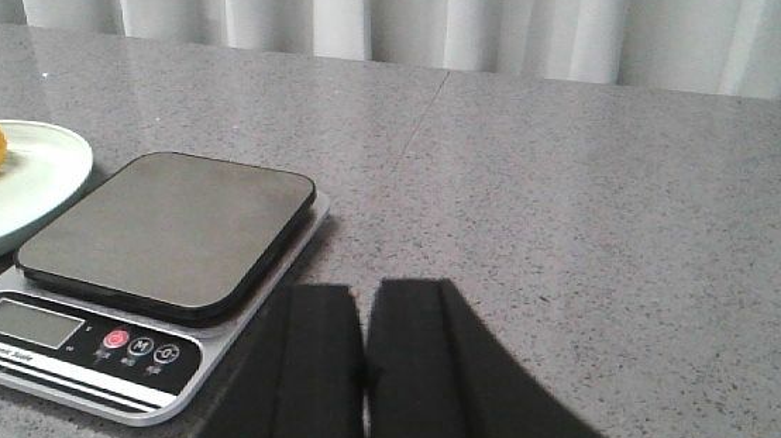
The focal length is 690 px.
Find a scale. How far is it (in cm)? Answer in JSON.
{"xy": [119, 309], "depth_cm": 36.7}
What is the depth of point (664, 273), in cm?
42.4
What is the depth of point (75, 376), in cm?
32.8
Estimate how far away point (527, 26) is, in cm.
71.9
